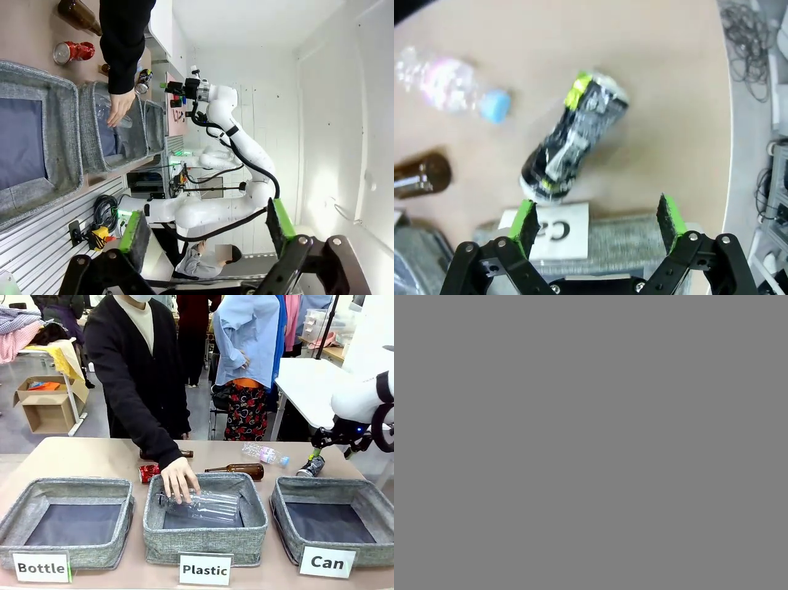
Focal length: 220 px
> Measure the surface at 455,134 to the dark can near 575,138, straight line. I need it in m.
0.169 m.
> Measure the surface at 714,107 to the surface at 627,85, straight line. I need it in m.
0.108 m.
> Measure the surface at 686,259 to the surface at 695,255, straight line. I need it in m.
0.009 m.
> Measure the surface at 407,248 to the surface at 446,11, straight line. I need it in m.
0.337 m.
> the dark can near 575,138 further than 0.5 m from cam
True or false?
False.
> Is the camera closer to the surface at 446,11 than to the surface at 695,255? True or false?
False.
> What's the distance from my viewpoint to the surface at 714,107 (m)?
0.235 m.
